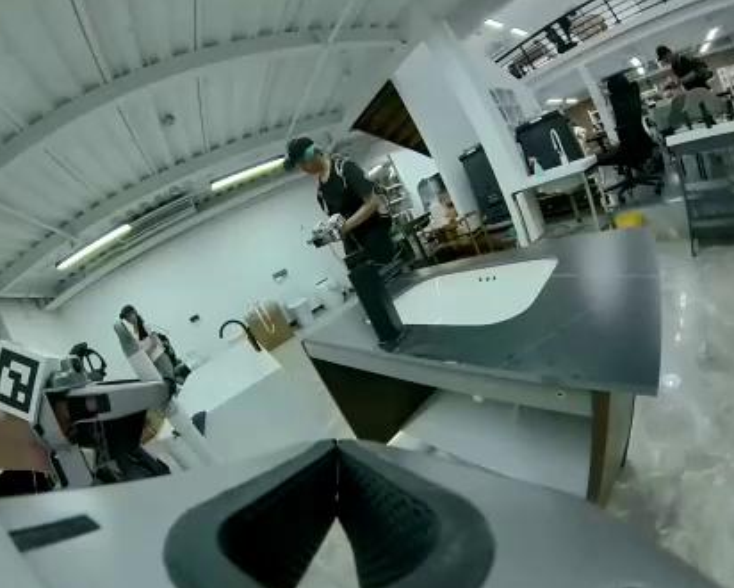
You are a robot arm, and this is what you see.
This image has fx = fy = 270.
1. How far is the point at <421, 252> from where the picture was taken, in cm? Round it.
326 centimeters.
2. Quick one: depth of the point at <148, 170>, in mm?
2446 millimeters.
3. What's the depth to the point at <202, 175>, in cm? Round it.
322 centimeters.
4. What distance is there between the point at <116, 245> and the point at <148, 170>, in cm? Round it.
157 centimeters.
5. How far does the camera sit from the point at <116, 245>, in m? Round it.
3.10 meters.
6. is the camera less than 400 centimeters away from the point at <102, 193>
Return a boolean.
True
